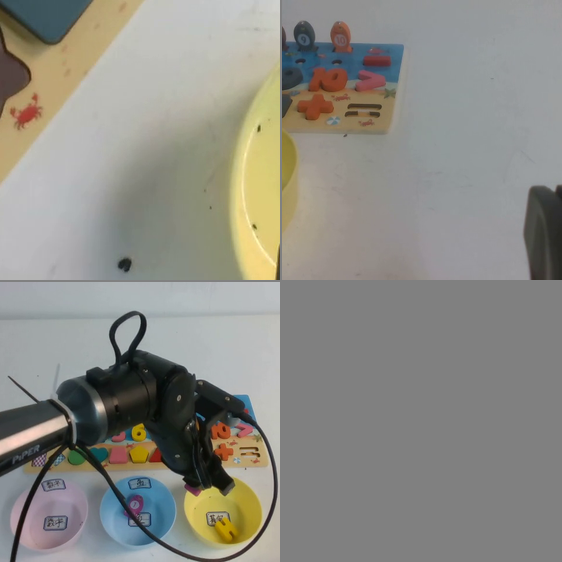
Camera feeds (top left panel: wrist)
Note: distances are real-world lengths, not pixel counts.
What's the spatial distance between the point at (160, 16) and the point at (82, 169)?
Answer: 2.5 inches or so.
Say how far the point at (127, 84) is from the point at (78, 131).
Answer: The distance is about 1.0 inches.
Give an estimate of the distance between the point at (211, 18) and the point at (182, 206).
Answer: Looks like 2.8 inches.
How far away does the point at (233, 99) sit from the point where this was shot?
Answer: The depth is 8.8 inches.
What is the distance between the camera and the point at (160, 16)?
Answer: Roughly 8.7 inches.
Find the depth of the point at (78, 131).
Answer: It's about 8.6 inches away.
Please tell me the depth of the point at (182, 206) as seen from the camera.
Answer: That's 8.7 inches.
